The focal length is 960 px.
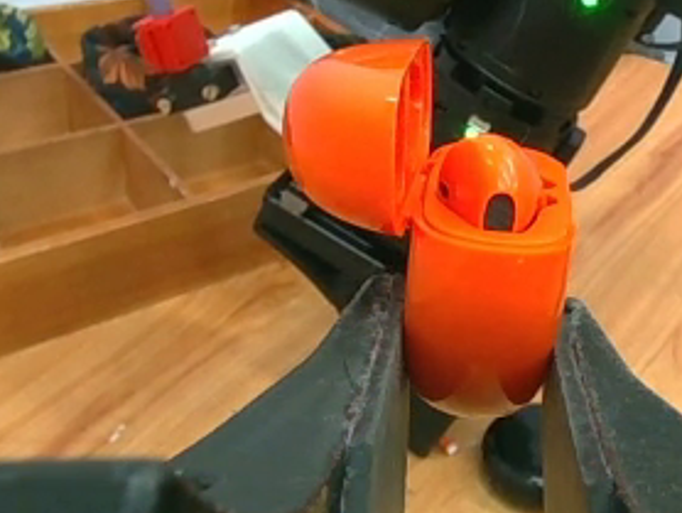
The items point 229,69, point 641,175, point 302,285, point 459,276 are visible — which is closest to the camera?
point 459,276

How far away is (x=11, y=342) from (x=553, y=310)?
367 millimetres

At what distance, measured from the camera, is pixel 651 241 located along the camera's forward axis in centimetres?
52.5

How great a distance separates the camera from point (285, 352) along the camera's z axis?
1.465ft

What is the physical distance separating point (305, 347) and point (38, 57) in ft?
0.840

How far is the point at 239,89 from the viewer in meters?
0.351

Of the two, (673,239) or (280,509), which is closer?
(280,509)

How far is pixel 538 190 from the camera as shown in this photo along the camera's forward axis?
11.5 centimetres

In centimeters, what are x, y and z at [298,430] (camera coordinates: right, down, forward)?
(-0.4, 1.6, 9.1)

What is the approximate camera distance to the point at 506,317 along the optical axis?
0.112 m

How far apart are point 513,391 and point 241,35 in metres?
0.255

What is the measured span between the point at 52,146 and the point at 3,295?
0.339 feet

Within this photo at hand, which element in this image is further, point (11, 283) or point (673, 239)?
point (673, 239)

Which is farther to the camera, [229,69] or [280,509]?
[229,69]

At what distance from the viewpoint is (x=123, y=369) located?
1.426 feet

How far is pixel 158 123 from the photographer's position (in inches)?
20.65

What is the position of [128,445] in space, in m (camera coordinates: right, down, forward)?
(-0.082, 0.074, 0.400)

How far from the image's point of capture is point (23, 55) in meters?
0.567

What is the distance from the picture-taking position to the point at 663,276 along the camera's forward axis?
49.8cm

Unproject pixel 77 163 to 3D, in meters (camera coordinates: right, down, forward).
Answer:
(-0.132, -0.048, 0.510)

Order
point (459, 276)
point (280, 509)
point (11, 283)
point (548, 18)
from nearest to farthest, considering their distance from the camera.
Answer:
point (280, 509)
point (459, 276)
point (548, 18)
point (11, 283)

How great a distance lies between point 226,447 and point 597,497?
0.032m
